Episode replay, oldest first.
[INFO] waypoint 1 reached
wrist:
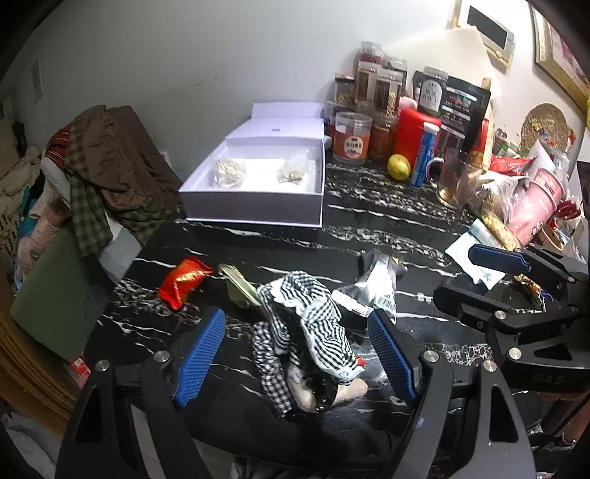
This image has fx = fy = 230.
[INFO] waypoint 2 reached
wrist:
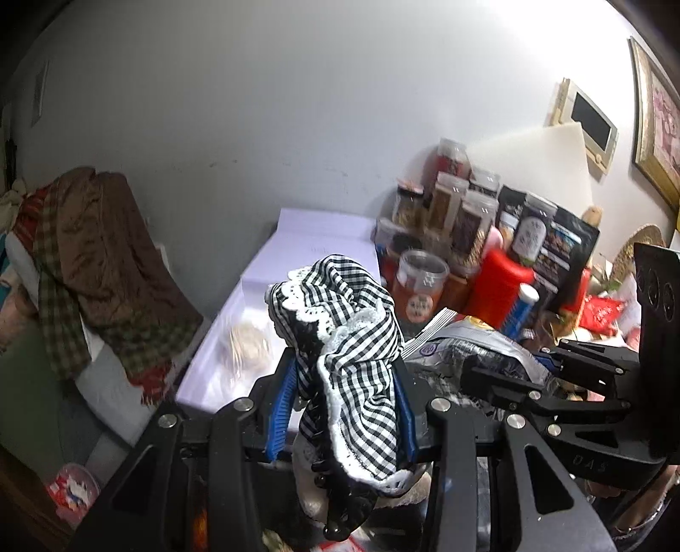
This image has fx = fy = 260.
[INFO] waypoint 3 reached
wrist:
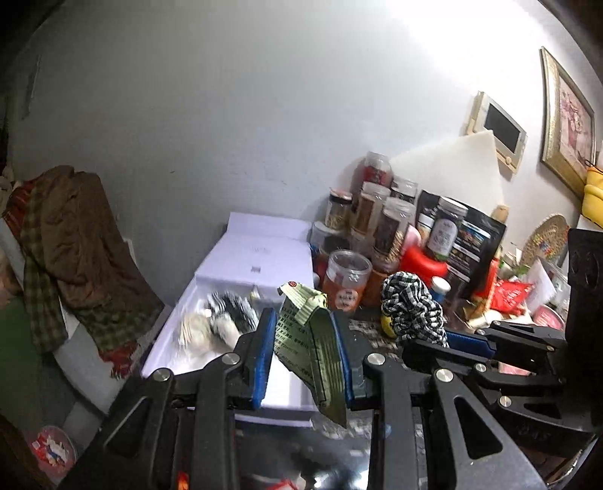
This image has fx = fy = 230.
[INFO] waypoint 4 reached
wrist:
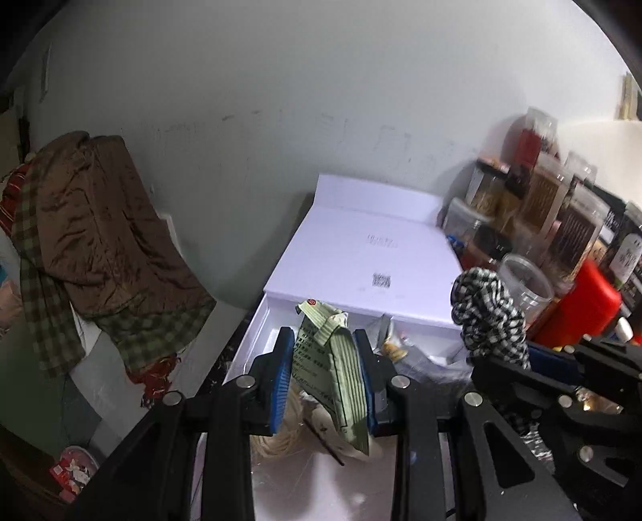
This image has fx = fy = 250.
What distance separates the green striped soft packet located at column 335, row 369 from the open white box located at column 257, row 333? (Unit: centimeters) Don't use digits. fifteen centimetres
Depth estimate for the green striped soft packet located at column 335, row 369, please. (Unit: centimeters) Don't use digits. nine centimetres
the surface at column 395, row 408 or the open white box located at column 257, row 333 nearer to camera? the surface at column 395, row 408
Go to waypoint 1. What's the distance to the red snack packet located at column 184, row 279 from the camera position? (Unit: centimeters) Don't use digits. twenty-four centimetres
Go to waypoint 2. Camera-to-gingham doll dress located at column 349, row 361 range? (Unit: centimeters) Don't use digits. nine centimetres
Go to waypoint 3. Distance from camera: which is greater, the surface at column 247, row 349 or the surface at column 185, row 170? the surface at column 185, row 170
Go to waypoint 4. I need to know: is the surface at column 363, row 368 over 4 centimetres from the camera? yes
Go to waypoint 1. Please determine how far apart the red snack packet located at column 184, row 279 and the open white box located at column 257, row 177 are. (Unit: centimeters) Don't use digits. twenty-seven centimetres
